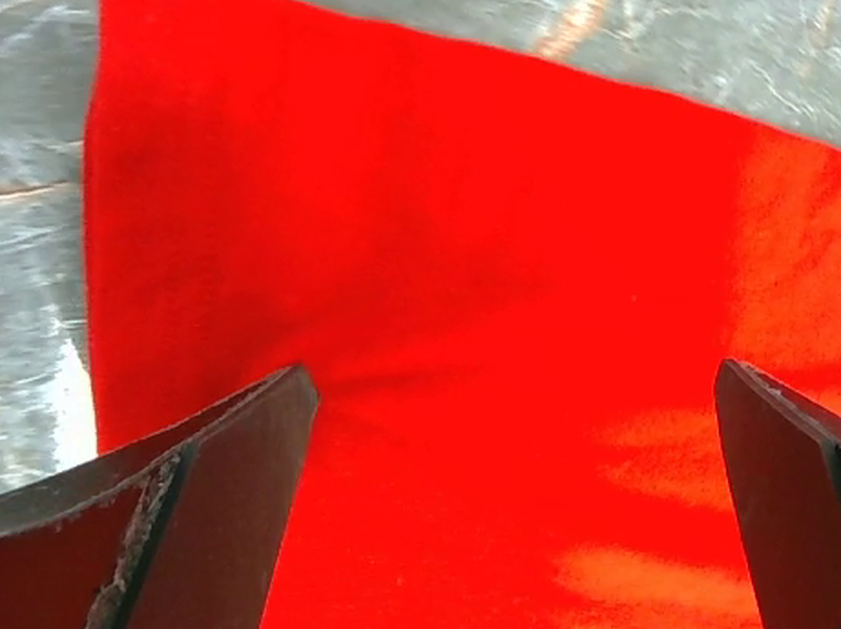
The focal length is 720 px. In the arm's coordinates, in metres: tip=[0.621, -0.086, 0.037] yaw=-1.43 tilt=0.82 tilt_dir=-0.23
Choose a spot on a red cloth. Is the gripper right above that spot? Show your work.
Red cloth: pixel (513, 254)
Going straight down, the gripper lands at: (482, 360)
Offset right in the picture ≈ 0.006 m
Offset up in the picture ≈ 0.024 m
Picture right, in the arm's axes = (cos(yaw), sin(yaw)) = (cos(-1.43), sin(-1.43)) = (0.140, -0.990)
Picture up, in the arm's axes = (-sin(yaw), cos(yaw)) = (0.990, 0.140)
Move = offset right · picture right + offset up · picture up = 0.006 · (0.140, -0.990) + 0.024 · (0.990, 0.140) = (0.025, -0.003) m
New position = tip + move = (0.621, -0.086) + (0.025, -0.003) = (0.646, -0.089) m
Length of the move = √(0.025² + (-0.003)²) = 0.025 m
Lined up (within 0.02 m)? 0.025 ≥ 0.02, so no
